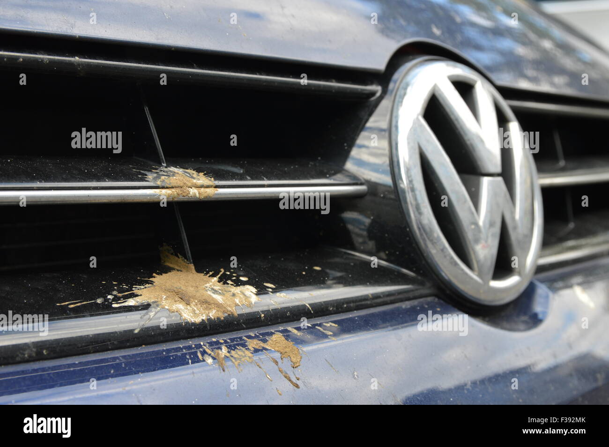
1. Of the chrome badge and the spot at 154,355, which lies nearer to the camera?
the spot at 154,355
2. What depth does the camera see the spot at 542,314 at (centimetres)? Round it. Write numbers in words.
forty-six centimetres
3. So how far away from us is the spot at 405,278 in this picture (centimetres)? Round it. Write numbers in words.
forty-three centimetres
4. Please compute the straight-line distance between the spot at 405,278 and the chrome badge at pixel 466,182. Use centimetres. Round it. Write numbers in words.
six centimetres
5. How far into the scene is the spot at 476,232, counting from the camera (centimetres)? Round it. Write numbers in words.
forty-three centimetres
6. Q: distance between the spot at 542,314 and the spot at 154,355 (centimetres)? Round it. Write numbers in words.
twenty-two centimetres
